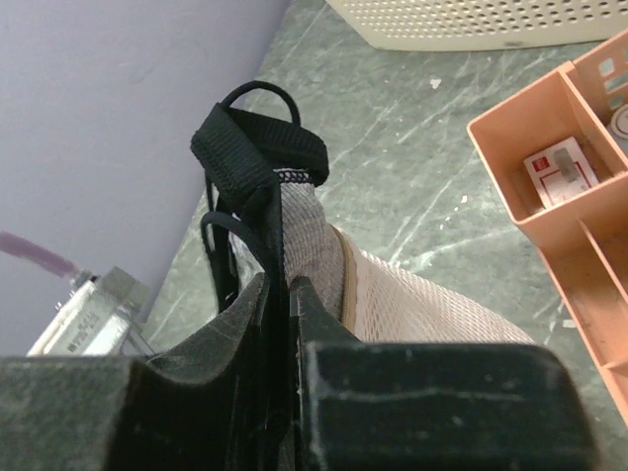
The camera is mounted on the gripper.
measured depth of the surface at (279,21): 68.4 centimeters
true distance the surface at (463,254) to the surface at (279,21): 51.6 centimeters
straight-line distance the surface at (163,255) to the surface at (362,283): 56.1 centimeters
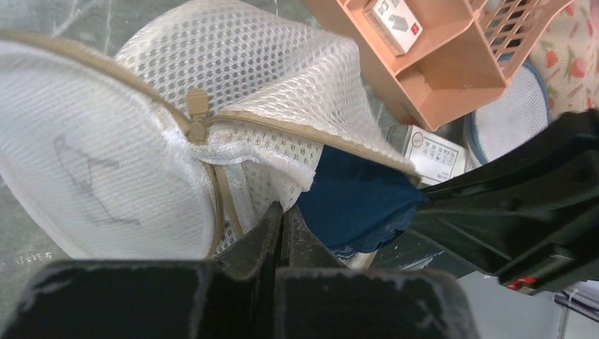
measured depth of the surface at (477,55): 27.9 centimeters
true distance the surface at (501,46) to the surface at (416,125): 12.2 centimeters
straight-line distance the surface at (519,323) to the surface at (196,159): 72.5 centimeters
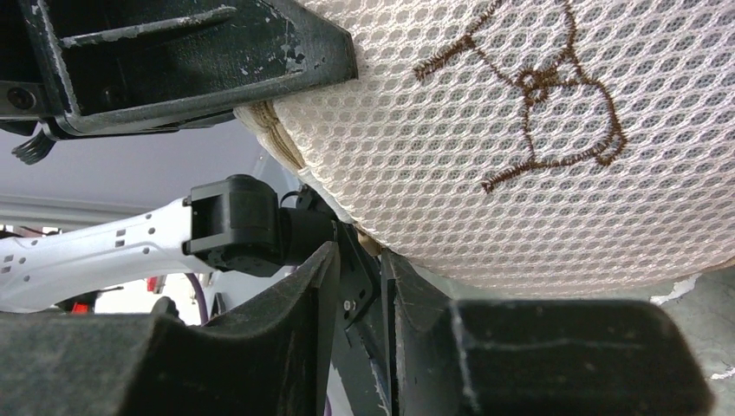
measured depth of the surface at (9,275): 32.7 centimeters
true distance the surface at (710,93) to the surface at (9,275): 47.7 centimeters
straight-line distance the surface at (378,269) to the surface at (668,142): 28.7 centimeters
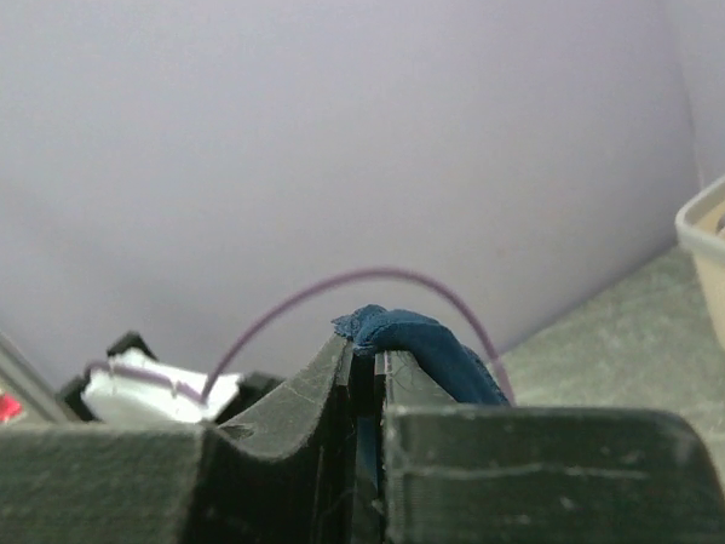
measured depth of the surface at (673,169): 83.2 centimeters
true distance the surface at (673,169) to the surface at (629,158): 9.3 centimeters
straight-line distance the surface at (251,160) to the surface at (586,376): 53.4 centimeters
